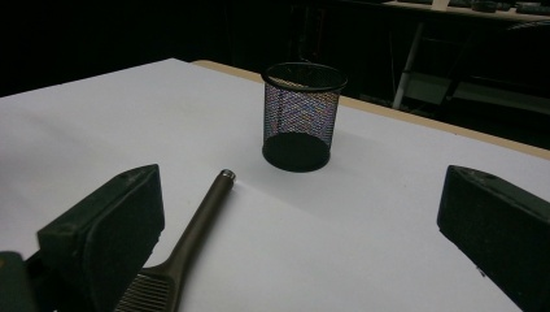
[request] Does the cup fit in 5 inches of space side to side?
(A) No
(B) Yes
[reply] B
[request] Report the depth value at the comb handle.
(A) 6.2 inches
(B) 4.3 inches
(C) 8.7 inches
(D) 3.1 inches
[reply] C
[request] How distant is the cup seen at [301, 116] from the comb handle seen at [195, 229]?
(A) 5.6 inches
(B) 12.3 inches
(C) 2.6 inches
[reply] A
